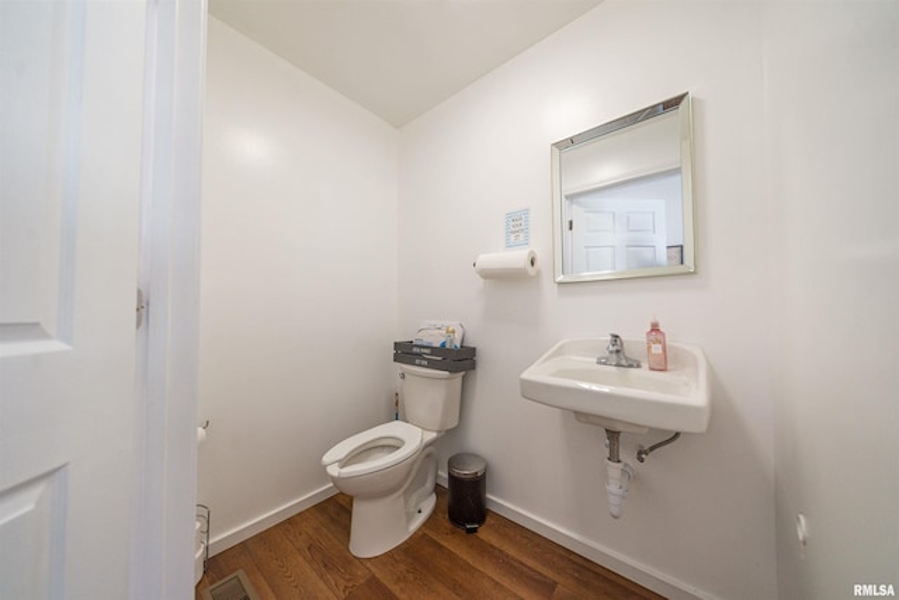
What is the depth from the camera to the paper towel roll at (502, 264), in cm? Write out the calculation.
Edges: (473, 266), (538, 262)
Actual span across the line of sight ≈ 30.4 cm
Span in pixels = √((538 - 473)² + (266 - 262)²) = 65 px
Focal length ≈ 290 px
Depth = focal length × actual span / span in pixels = 290 × 30.4 / 65 = 135.6 cm
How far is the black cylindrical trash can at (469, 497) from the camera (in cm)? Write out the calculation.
Edges: (469, 452), (468, 533)
Actual span across the line of sight ≈ 38.4 cm
Span in pixels = √((469 - 468)² + (533 - 452)²) = 81 px
Depth = focal length × actual span / span in pixels = 290 × 38.4 / 81 = 137.5 cm
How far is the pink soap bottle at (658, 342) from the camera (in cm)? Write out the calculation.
Edges: (655, 319), (658, 371)
Actual span across the line of sight ≈ 18.4 cm
Span in pixels = √((658 - 655)² + (371 - 319)²) = 52 px
Depth = focal length × actual span / span in pixels = 290 × 18.4 / 52 = 102.6 cm
